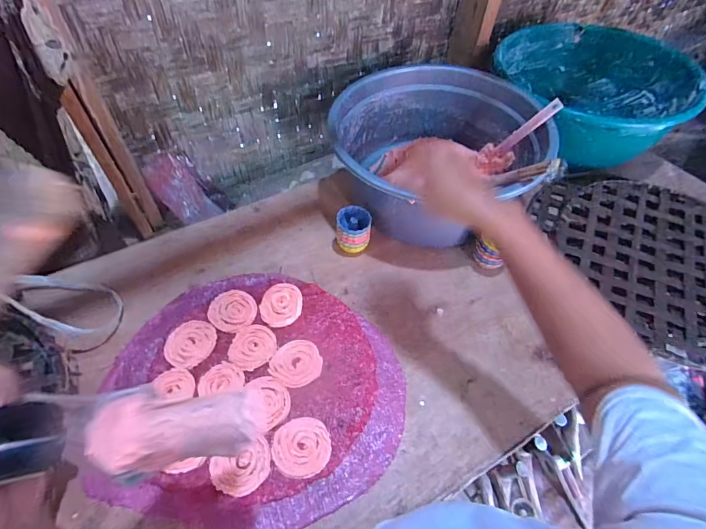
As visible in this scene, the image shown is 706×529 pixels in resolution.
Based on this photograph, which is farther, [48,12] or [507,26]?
[507,26]

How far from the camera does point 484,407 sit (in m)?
0.574

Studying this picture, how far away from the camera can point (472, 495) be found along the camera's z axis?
3.309 ft

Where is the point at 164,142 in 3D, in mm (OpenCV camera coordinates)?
(-392, -254, 813)

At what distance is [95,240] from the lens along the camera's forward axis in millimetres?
704

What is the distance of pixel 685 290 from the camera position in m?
0.675

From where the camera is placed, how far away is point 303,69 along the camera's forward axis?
2.808ft

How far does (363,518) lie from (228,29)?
32.62 inches

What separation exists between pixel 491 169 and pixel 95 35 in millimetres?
742

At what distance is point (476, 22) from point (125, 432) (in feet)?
3.317

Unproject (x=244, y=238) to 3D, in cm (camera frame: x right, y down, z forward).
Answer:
(-21.4, -5.2, 77.1)

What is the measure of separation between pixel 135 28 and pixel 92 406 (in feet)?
2.109

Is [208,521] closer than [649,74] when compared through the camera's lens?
Yes

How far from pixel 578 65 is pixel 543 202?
0.468m

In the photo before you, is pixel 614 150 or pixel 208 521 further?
pixel 614 150

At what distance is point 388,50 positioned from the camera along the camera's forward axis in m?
0.923

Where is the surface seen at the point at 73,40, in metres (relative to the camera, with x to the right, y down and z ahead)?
(-0.440, -0.353, 0.616)

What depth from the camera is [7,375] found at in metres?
0.227

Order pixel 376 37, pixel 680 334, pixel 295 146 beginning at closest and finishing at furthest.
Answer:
pixel 680 334 → pixel 376 37 → pixel 295 146

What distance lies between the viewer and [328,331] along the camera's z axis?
0.641 meters

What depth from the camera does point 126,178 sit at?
0.754 meters

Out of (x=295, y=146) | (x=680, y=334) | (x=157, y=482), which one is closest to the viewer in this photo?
(x=157, y=482)

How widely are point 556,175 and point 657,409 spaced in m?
0.660
